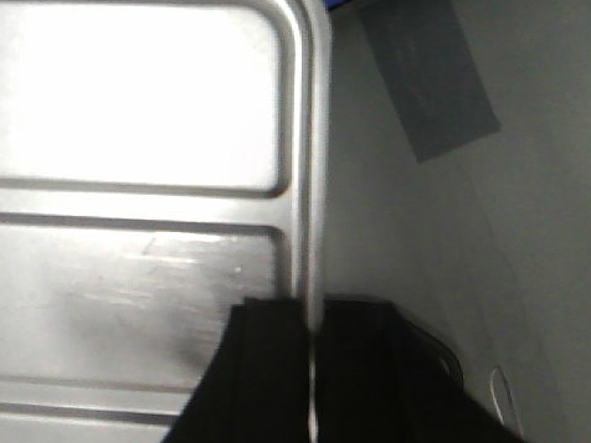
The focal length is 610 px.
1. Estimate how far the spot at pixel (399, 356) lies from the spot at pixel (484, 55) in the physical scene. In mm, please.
~930 mm
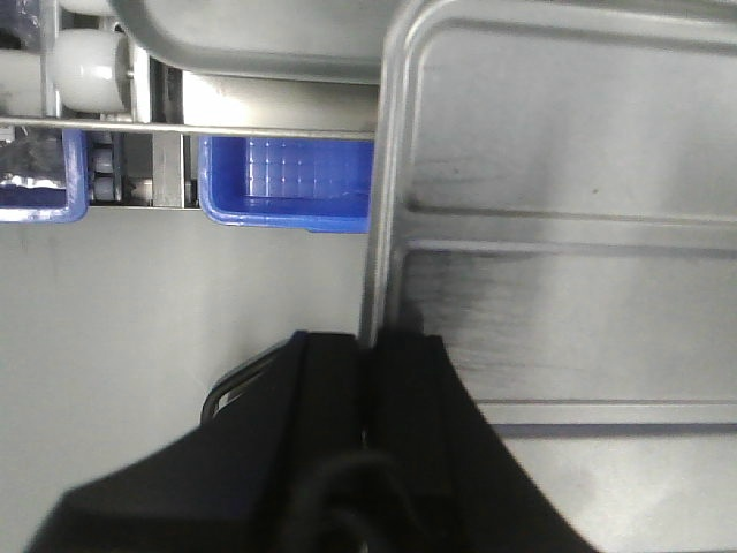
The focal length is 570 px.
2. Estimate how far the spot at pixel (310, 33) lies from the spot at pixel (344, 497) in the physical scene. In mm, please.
~152 mm
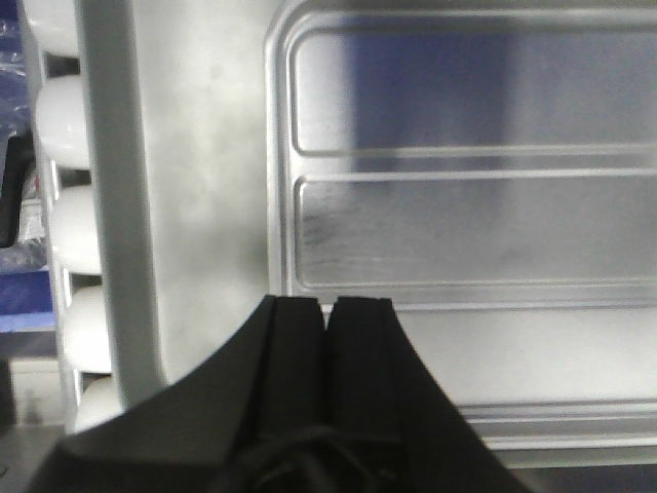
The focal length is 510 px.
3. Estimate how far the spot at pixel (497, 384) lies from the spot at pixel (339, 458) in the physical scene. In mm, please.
~127 mm
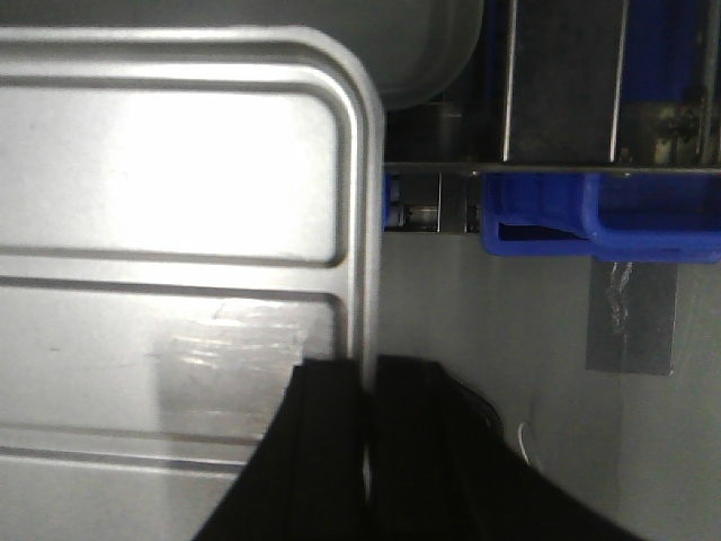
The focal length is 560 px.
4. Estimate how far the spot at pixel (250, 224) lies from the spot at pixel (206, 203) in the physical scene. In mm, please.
~11 mm
